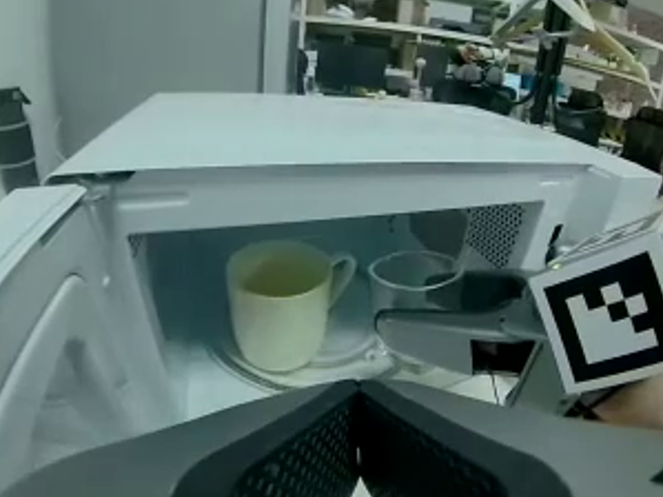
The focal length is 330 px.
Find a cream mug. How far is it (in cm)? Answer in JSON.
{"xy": [282, 307], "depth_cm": 23.5}
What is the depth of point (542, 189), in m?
0.237
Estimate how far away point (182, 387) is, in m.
0.242
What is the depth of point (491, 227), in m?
0.302
